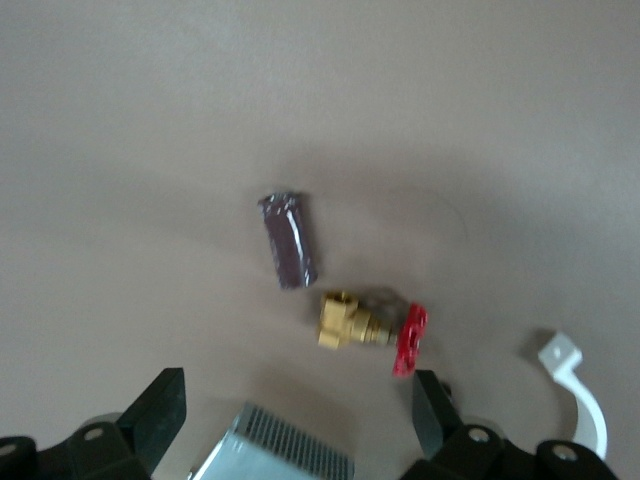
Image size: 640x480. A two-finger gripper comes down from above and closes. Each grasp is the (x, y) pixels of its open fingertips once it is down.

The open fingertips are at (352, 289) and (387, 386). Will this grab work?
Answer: No

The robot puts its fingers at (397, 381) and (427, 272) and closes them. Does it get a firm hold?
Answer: Yes

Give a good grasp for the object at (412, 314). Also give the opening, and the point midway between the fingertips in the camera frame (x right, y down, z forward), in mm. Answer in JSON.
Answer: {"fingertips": [[381, 278], [420, 375]], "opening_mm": 83, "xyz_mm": [56, 60, 276]}

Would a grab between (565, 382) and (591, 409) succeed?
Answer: No

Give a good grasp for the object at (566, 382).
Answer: [[552, 395], [597, 381]]

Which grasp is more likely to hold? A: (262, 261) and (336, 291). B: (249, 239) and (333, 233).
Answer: B

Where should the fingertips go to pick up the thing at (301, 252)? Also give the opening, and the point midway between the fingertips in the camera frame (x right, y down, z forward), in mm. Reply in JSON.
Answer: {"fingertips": [[258, 248], [323, 232]], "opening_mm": 47, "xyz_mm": [-23, -2, 271]}

